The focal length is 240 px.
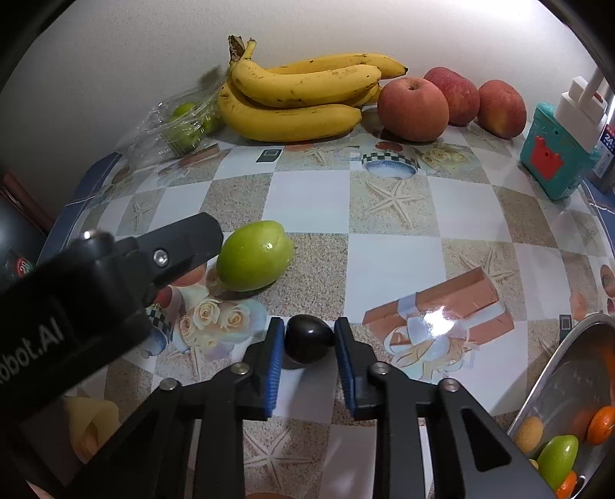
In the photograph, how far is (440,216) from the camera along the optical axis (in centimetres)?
15.4

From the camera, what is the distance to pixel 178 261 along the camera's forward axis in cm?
7.1

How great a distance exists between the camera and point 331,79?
17.0 centimetres

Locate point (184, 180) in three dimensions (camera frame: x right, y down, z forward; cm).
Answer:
(-13.7, -9.4, 22.8)

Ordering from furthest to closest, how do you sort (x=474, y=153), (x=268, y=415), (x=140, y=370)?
(x=474, y=153), (x=140, y=370), (x=268, y=415)

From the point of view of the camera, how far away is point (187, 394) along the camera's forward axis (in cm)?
6.7

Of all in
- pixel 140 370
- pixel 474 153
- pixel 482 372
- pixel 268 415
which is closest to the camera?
pixel 268 415

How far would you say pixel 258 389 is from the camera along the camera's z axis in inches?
2.85

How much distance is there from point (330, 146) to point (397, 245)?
0.409 feet

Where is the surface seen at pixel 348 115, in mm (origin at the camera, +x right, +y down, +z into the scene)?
(41, -143, 191)

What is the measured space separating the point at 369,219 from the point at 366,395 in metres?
0.12

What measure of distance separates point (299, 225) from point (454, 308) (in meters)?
0.12

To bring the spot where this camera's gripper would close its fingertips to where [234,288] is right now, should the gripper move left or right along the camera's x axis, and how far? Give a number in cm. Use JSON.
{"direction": "left", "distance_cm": 4.5}

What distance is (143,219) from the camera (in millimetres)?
215

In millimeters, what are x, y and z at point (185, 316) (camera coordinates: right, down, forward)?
(-89, 39, 155)

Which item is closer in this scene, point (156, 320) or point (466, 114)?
point (156, 320)

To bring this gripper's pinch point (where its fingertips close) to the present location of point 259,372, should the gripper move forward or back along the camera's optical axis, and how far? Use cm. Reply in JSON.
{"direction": "back", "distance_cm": 5.1}

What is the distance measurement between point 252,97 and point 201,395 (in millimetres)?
258

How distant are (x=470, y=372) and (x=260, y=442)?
0.436 feet

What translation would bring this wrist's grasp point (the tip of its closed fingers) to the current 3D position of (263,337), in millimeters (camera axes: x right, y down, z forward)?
(-28, 9, 10)

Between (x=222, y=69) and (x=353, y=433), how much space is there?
17.99 inches

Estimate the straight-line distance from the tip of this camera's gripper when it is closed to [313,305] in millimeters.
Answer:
19

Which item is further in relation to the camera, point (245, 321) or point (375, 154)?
point (375, 154)

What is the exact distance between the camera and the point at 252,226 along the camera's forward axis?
136mm

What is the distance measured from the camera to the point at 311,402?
4.63 inches

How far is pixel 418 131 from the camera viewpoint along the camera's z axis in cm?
17.5

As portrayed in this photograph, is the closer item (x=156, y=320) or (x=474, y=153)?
(x=156, y=320)
